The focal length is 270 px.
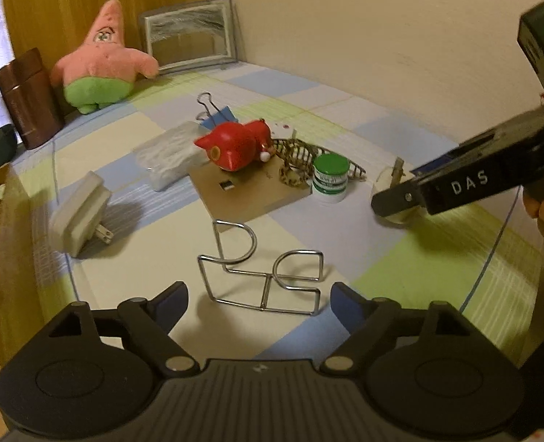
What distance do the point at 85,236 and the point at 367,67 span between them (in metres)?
0.44

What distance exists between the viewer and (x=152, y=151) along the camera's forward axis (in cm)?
25.9

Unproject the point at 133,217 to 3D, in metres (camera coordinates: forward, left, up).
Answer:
(0.228, 0.128, 0.003)

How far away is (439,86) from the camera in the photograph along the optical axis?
291mm

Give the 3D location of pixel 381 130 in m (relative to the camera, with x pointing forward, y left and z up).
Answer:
(0.326, -0.147, 0.120)

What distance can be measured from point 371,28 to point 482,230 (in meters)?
0.32

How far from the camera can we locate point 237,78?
0.48 meters

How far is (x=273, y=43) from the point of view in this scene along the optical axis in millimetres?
482

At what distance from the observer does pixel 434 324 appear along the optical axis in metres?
0.07

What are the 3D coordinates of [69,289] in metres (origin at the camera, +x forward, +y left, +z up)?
(0.174, 0.168, -0.058)

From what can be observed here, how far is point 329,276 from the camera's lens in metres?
0.18

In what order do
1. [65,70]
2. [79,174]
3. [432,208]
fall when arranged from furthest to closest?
[65,70] → [79,174] → [432,208]

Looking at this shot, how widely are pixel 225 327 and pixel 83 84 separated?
50.4 cm

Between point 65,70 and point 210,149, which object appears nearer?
point 210,149

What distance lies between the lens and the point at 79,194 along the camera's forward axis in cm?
17.1

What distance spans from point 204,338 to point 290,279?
0.228ft

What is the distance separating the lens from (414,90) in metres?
0.33

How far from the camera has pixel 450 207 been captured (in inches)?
4.72

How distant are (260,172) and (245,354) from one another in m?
0.16

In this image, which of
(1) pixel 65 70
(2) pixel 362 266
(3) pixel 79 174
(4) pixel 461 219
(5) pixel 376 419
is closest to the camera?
(5) pixel 376 419

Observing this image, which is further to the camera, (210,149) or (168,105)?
(168,105)

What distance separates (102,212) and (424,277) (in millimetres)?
259

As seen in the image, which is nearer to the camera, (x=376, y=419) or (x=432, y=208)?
(x=376, y=419)
